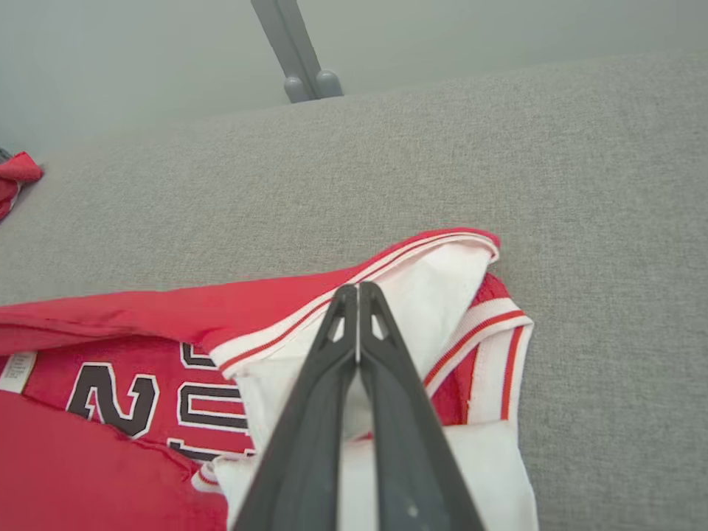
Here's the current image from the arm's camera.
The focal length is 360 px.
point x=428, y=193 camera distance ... 10.0 in
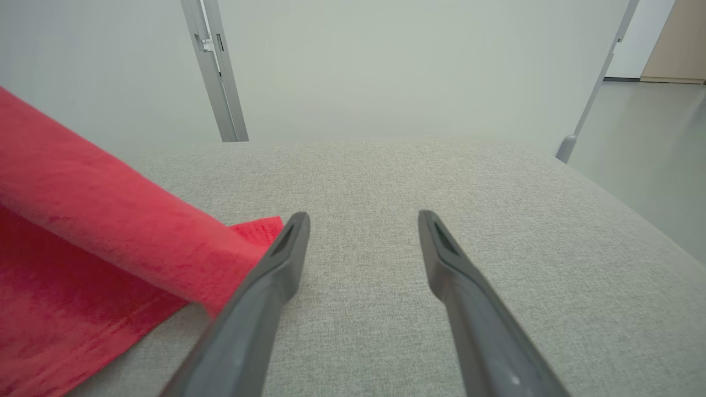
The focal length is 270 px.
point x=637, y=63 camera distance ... 96.6 in
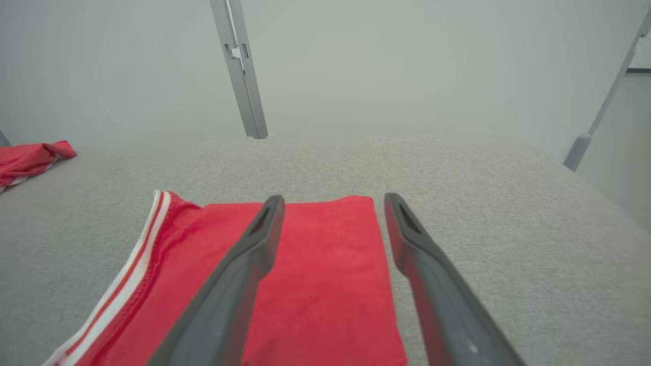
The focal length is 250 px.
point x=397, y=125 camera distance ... 29.3 in
